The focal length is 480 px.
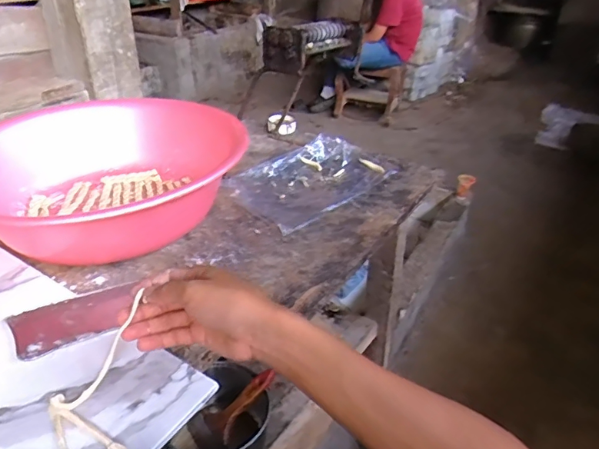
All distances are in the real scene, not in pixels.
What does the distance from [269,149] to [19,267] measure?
51.2 cm

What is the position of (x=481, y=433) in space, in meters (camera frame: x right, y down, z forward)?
(0.133, 0.153, 0.355)

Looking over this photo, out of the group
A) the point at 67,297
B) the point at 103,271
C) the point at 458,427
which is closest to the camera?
the point at 458,427

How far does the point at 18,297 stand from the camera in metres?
0.542

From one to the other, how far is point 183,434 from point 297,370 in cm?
46.7

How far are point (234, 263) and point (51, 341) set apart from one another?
9.30 inches

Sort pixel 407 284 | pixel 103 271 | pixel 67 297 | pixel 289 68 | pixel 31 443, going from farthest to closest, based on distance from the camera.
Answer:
1. pixel 407 284
2. pixel 289 68
3. pixel 103 271
4. pixel 67 297
5. pixel 31 443

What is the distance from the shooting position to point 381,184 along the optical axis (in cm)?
83.9

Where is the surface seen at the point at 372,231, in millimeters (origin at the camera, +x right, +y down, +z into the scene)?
(107, 11, 707)

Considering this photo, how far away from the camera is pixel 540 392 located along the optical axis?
1.533 metres

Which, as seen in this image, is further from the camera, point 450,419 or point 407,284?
point 407,284

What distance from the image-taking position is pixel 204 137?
2.533 ft

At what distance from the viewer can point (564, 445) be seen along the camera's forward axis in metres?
1.439

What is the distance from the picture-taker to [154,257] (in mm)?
642

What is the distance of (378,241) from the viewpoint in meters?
0.695

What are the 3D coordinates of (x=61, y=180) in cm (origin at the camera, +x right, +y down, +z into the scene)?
(-40.2, -7.5, 79.1)

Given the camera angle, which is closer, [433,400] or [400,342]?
[433,400]

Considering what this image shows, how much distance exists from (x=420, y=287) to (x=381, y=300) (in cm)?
70.1

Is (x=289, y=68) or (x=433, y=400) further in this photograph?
(x=289, y=68)

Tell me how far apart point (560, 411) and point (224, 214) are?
4.282 feet

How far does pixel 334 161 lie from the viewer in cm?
90.0

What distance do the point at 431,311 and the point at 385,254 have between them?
100.6 centimetres

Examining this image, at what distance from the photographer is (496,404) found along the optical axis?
1562 mm
